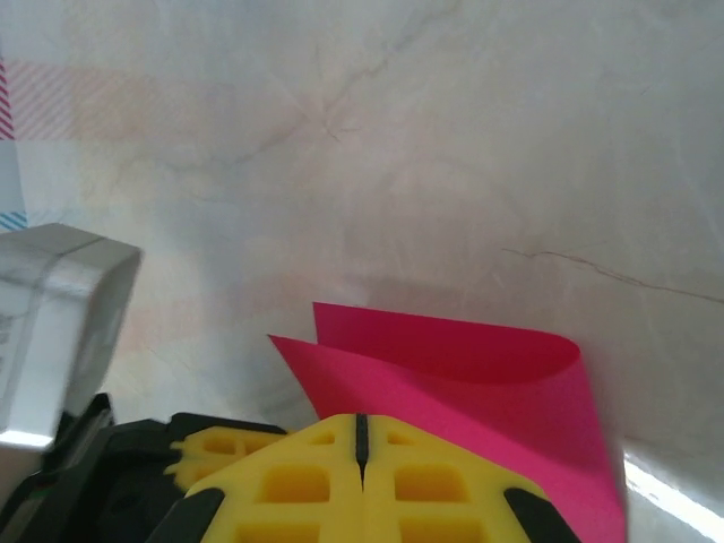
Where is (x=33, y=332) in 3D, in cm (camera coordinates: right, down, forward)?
(-6.7, 1.2, 9.1)

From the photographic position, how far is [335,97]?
0.417 ft

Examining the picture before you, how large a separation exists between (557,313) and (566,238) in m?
0.016

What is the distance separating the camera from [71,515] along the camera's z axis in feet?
0.335

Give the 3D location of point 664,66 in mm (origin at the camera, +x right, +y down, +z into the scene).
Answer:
(51, -34, 73)

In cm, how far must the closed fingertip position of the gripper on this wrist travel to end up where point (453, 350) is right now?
3.4

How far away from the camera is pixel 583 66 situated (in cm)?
8.1

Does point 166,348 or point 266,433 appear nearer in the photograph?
point 266,433

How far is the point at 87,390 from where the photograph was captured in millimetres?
109

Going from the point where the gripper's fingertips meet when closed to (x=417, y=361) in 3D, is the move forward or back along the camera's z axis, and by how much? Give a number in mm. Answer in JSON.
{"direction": "forward", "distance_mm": 29}

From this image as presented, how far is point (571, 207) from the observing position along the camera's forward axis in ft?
0.286

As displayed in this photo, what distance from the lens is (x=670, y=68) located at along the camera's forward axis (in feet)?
0.237

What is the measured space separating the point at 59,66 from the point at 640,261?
369 mm

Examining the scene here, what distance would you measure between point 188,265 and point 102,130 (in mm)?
121

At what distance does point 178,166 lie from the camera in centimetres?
20.5

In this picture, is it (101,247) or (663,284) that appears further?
(101,247)

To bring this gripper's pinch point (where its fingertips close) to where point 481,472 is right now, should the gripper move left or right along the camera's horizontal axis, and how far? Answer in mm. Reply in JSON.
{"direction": "right", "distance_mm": 17}

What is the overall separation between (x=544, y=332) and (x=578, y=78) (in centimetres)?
5.1

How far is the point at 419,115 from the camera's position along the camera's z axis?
0.355 feet

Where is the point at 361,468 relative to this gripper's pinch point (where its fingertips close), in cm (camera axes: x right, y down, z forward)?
(-0.1, -0.5, -2.4)

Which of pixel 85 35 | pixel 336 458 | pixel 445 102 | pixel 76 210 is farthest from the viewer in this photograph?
pixel 76 210

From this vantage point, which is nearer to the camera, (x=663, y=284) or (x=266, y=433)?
(x=663, y=284)

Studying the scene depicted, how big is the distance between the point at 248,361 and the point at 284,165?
88 mm

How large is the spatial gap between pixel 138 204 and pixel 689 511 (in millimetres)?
262

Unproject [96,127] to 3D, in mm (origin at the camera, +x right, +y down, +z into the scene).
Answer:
(-162, -91, 275)

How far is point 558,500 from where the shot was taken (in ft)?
0.326

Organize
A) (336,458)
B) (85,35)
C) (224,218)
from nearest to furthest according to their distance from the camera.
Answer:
(336,458) < (224,218) < (85,35)
